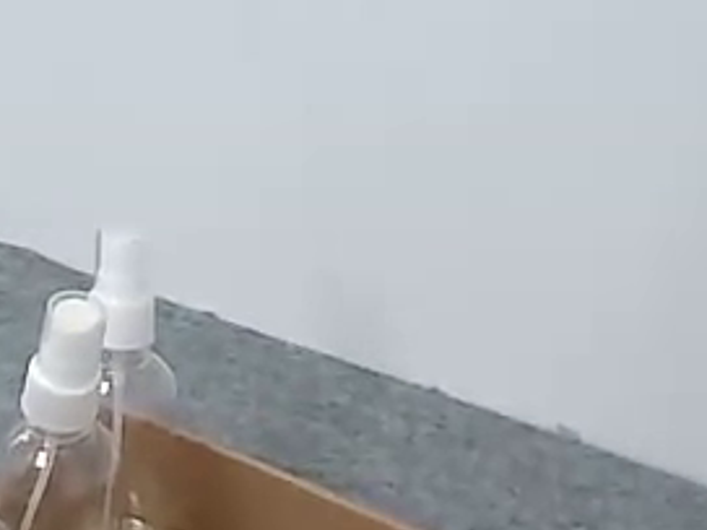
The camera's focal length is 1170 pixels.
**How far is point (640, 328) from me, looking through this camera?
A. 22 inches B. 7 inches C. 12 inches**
A

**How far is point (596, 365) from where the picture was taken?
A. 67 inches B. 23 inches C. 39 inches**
B

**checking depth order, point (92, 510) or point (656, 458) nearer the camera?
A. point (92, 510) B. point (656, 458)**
A

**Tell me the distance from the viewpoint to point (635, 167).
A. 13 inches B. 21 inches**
B

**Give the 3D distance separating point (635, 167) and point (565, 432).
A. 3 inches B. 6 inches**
B

